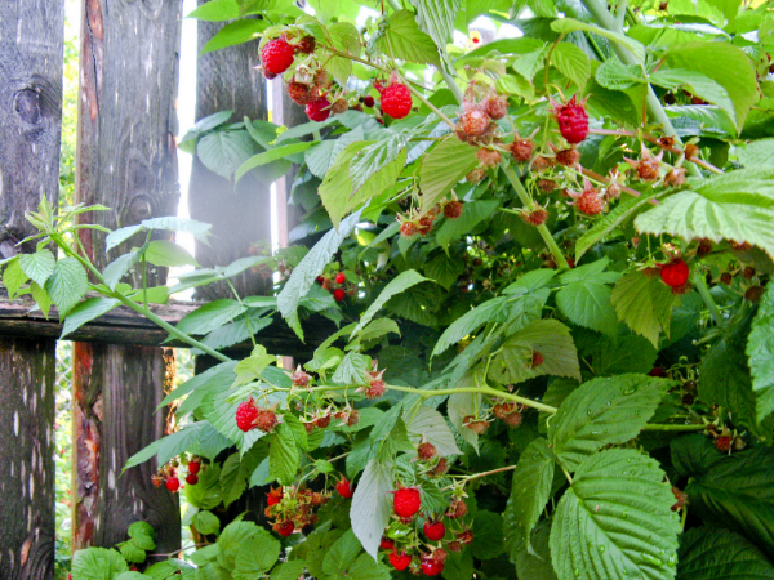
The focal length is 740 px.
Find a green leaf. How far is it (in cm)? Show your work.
Pixel: (311, 271)
Endpoints: (283, 317), (356, 212)
Size in the image = √((356 − 283)² + (317 − 212)²) = 128 px
Real size ≈ 7.8 cm
Distance = focal length × real size ÷ size in the image = 740 × 7.8 ÷ 128 = 45.1 cm
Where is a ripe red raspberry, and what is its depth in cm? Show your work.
Pixel: (572, 120)
Endpoints: (566, 103), (578, 142)
Size in the image = √((578 − 566)² + (142 − 103)²) = 41 px
Real size ≈ 1.9 cm
Distance = focal length × real size ÷ size in the image = 740 × 1.9 ÷ 41 = 34.3 cm
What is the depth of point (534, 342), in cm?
42.4
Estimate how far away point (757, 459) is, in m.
0.405
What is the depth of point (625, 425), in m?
0.375
